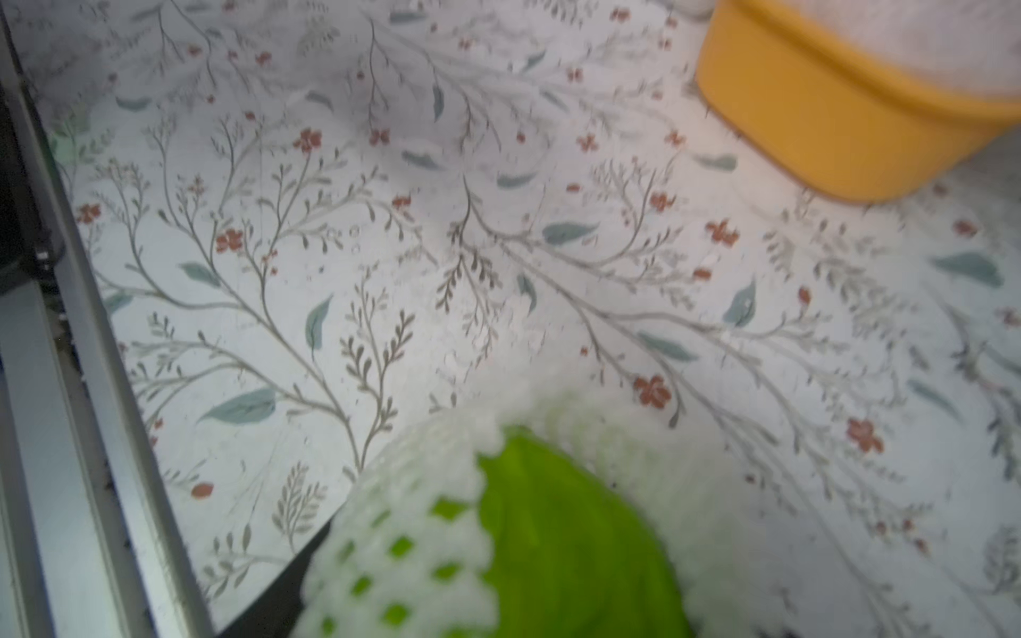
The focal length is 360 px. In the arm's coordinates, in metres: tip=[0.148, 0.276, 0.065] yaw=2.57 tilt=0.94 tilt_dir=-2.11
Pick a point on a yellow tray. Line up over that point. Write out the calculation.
Yellow tray: pixel (859, 127)
Spot straight below the gripper: (514, 514)
Gap right in the picture ≈ 0.163 m
Gap up in the picture ≈ 0.149 m
Picture right, in the arm's axes = (cos(yaw), sin(yaw)) = (cos(2.57), sin(2.57)) = (-0.841, 0.541)
Picture up, in the arm's axes = (-sin(yaw), cos(yaw)) = (-0.541, -0.841)
Move = gap right * picture right + gap up * picture up = 0.163 * (-0.841, 0.541) + 0.149 * (-0.541, -0.841) = (-0.218, -0.037) m
Goal = tip + move = (0.148, 0.276) + (-0.218, -0.037) = (-0.070, 0.239) m
Length of the move = sqrt((-0.218)^2 + (-0.037)^2) = 0.221 m
Already lined up (within 0.02 m)? 0.221 >= 0.02, so no
